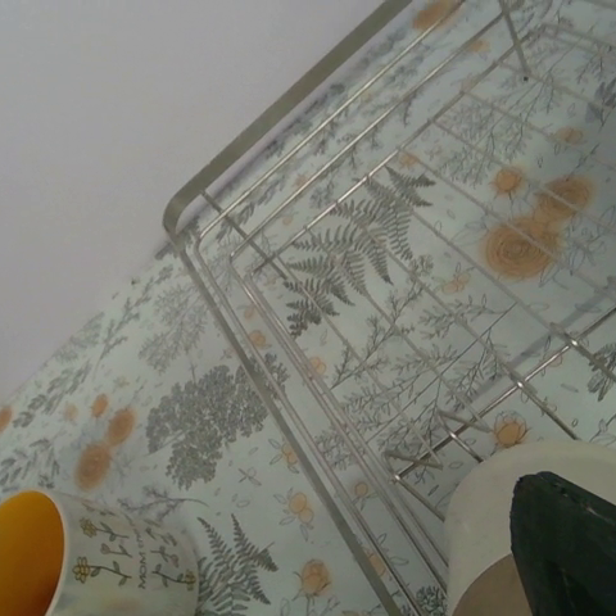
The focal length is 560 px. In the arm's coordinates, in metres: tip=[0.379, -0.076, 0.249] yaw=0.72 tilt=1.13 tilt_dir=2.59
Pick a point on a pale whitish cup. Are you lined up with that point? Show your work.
Pale whitish cup: at (485, 590)
Spot straight below the gripper: (442, 591)
Gap right in the picture ≈ 0.015 m
Gap up in the picture ≈ -0.003 m
Picture right, in the arm's axes = (cos(yaw), sin(yaw)) = (cos(0.72), sin(0.72)) = (0.752, 0.659)
Picture up, in the arm's axes = (-sin(yaw), cos(yaw)) = (-0.659, 0.752)
Move = gap right * picture right + gap up * picture up = 0.015 * (0.752, 0.659) + (-0.003) * (-0.659, 0.752) = (0.013, 0.008) m
New position = tip + move = (0.379, -0.076) + (0.013, 0.008) = (0.392, -0.068) m
Distance to move = sqrt(0.013^2 + 0.008^2) = 0.015 m
Lined up (within 0.02 m)? 0.015 < 0.02, so yes
